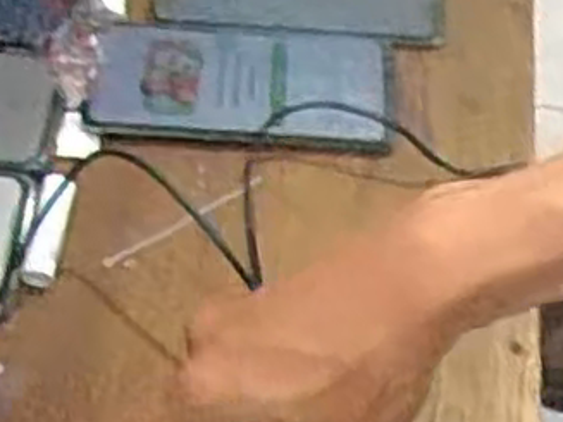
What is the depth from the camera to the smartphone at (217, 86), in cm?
63.5
